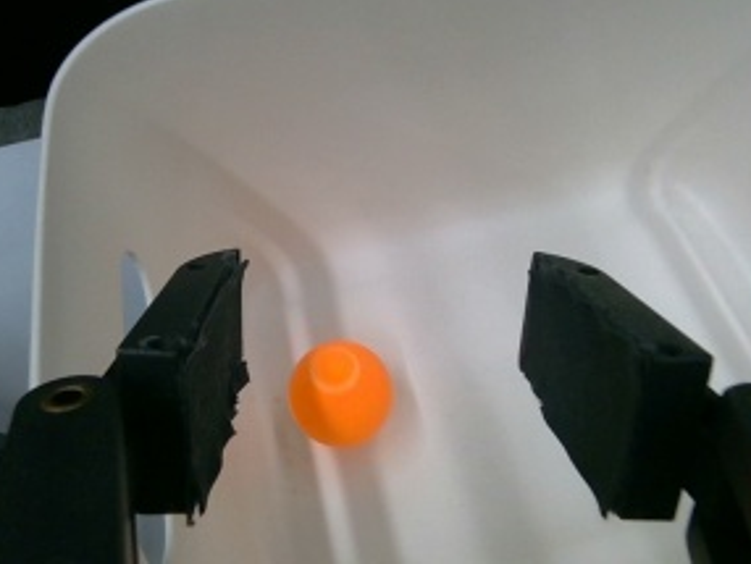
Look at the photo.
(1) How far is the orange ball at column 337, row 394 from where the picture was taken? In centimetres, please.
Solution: The orange ball at column 337, row 394 sits about 21.6 cm away.
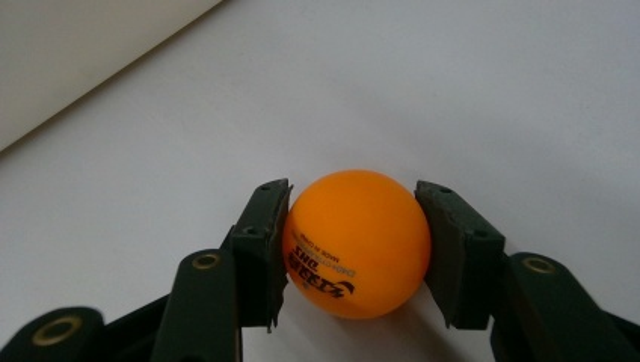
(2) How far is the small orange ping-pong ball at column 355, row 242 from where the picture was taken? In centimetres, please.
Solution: The small orange ping-pong ball at column 355, row 242 sits about 6.2 cm away.
